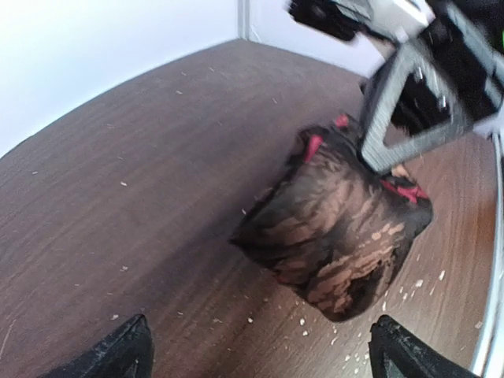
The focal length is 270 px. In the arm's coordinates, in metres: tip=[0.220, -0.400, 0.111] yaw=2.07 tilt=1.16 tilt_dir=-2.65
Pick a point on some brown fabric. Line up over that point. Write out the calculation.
Brown fabric: pixel (335, 228)
Spot straight below the gripper: (259, 364)
Error right in the image ≈ 0.027 m
Error up in the image ≈ 0.033 m
Image right, in the arm's axes = (cos(yaw), sin(yaw)) = (cos(2.07), sin(2.07)) = (-0.479, 0.878)
Image up, in the arm's axes = (-sin(yaw), cos(yaw)) = (-0.878, -0.479)
Move = error right * image right + error up * image up = 0.027 * (-0.479, 0.878) + 0.033 * (-0.878, -0.479) = (-0.042, 0.008) m
Goal = tip + move = (0.220, -0.400) + (-0.042, 0.008) = (0.178, -0.392) m
Distance to move = sqrt((-0.042)^2 + 0.008^2) = 0.043 m
Lined up to begin with (within 0.02 m)? 0.043 >= 0.02, so no
